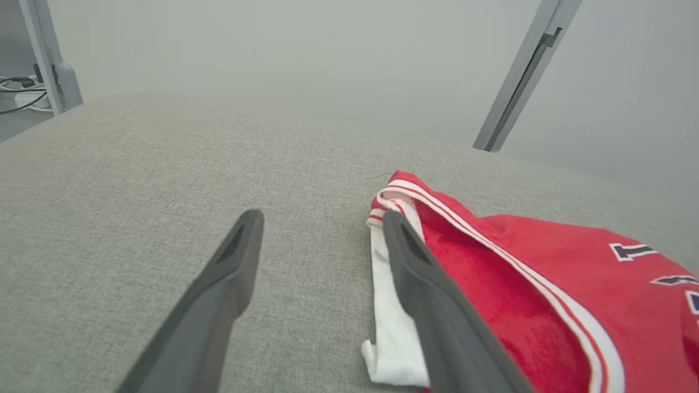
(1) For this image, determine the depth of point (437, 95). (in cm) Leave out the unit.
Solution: 67.4
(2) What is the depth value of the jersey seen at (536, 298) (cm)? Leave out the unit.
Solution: 16.9
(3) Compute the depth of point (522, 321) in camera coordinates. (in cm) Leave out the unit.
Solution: 16.4
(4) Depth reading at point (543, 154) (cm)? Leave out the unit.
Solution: 73.6
